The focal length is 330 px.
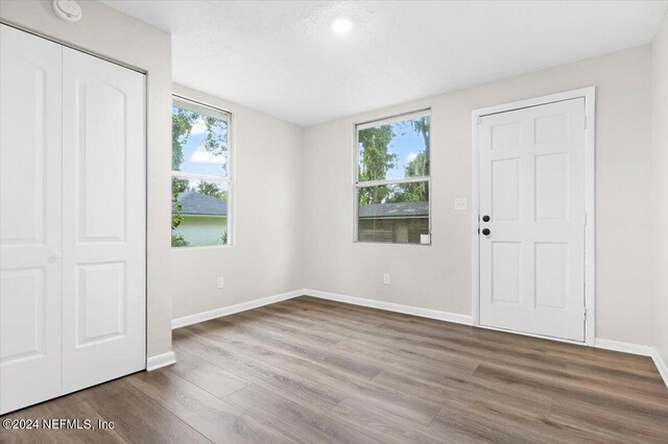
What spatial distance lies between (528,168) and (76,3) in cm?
375

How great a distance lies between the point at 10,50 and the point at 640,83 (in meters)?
4.42

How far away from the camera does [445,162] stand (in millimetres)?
3729

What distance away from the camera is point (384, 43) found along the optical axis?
2.68 metres

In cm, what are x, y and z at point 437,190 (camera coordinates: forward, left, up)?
(378, -119, 36)

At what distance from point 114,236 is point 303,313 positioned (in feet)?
7.44

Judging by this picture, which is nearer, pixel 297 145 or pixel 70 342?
pixel 70 342

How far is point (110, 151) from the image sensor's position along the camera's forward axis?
7.36ft

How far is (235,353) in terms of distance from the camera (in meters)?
2.71

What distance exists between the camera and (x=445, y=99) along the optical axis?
3.71 metres

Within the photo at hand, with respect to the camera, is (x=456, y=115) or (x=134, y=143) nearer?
(x=134, y=143)

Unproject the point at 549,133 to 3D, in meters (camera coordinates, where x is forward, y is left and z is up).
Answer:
(3.09, -2.01, 0.82)

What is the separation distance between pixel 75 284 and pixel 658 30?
4467 mm

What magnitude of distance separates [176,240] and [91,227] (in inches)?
54.0

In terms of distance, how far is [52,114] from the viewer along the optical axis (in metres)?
1.99

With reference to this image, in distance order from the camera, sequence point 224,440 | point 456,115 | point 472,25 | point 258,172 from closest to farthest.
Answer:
point 224,440
point 472,25
point 456,115
point 258,172

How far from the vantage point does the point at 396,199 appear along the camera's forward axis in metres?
4.22

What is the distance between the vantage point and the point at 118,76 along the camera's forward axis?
2279 millimetres

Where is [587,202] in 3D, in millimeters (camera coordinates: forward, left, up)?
(2904, -2219, 169)

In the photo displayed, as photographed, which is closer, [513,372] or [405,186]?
[513,372]

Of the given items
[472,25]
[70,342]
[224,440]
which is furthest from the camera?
[472,25]

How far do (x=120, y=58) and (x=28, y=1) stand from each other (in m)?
0.49

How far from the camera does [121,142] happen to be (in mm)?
2295
